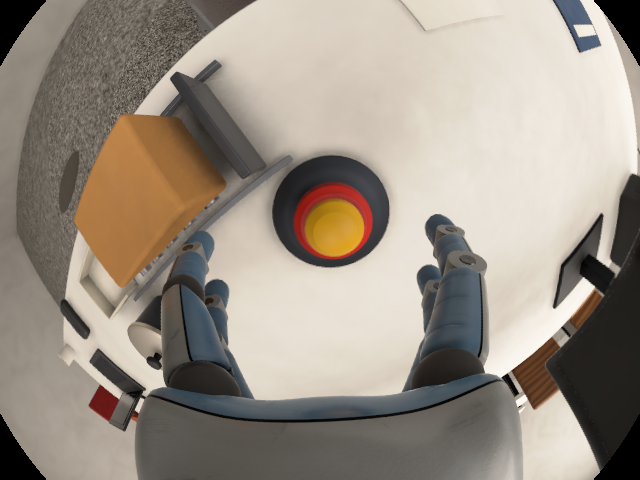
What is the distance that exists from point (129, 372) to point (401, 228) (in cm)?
89.3

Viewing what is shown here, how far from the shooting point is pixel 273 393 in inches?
15.89

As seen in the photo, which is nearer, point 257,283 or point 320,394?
point 257,283

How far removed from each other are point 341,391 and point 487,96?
578 millimetres

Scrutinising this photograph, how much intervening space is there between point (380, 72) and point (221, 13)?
76.3 centimetres

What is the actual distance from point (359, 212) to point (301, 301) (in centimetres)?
15.3

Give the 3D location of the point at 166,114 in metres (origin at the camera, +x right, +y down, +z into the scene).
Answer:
(-0.167, -0.137, 0.170)

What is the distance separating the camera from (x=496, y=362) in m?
0.417

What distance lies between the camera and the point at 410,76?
17.1cm

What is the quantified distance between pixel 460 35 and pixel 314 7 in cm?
17.3

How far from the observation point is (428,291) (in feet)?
0.379

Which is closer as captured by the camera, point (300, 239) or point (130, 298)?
point (300, 239)

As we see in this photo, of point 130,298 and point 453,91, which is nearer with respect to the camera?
point 453,91

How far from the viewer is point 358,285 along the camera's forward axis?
10.82 inches

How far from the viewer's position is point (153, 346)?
0.750 ft

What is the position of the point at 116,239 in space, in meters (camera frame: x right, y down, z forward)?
(-0.162, 0.000, 0.122)

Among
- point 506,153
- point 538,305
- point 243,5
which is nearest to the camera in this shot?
point 506,153

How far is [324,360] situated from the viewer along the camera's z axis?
0.343m

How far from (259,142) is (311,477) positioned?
23.4 centimetres

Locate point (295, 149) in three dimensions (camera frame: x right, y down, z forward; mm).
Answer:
(-24, -90, 206)

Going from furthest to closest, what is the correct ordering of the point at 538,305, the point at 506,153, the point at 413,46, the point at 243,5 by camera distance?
1. the point at 243,5
2. the point at 538,305
3. the point at 506,153
4. the point at 413,46

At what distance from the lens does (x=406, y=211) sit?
0.768ft

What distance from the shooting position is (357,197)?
189 mm
